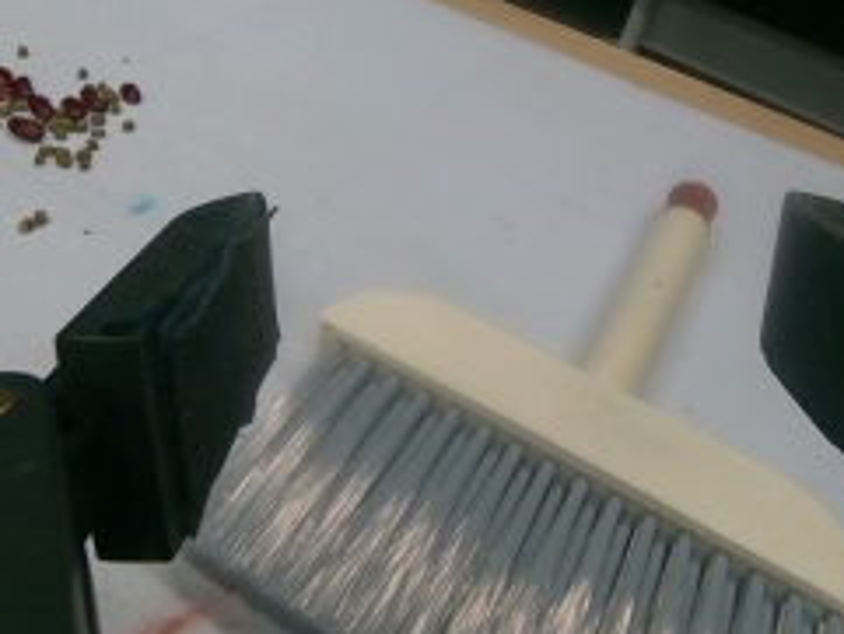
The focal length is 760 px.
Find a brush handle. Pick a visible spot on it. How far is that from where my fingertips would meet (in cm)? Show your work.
Where the fingertips would meet: pixel (521, 264), depth: about 11.2 cm
Brush handle: pixel (639, 317), depth: about 27.9 cm
Ahead = object depth - fingertip depth = 27.9 - 11.2 = 16.7 cm
Right of the fingertips: about 5.6 cm
Down from the fingertips: about 2.9 cm
Straight-line distance = sqrt(ahead^2 + right^2 + down^2) = sqrt(16.7^2 + 5.6^2 + 2.9^2) = 17.9 cm
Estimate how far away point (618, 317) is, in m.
0.279
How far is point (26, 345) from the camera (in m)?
0.213
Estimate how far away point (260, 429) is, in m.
0.208
